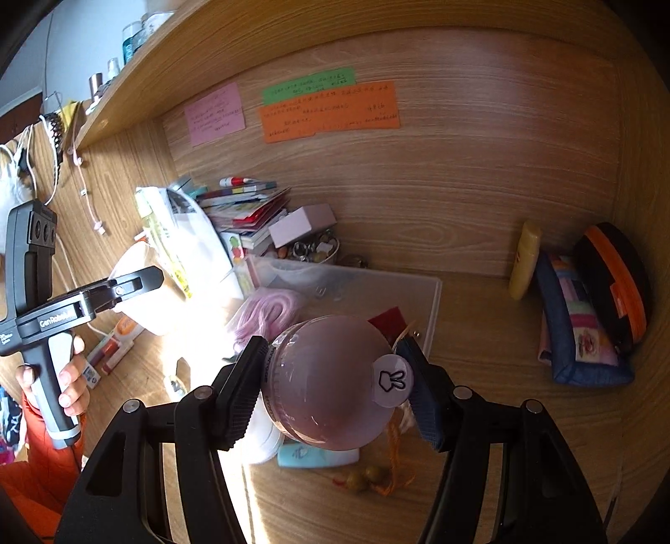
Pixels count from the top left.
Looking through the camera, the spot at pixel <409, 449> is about 18.4 centimeters away.
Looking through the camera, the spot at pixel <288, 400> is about 8.5 centimeters away.
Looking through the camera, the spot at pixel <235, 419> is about 6.8 centimeters away.
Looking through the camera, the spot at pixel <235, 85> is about 30.9 centimeters away.
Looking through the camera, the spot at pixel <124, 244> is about 38.4 centimeters away.
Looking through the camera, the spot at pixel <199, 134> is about 39.1 centimeters away.
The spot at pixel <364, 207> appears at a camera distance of 37.0 centimeters.
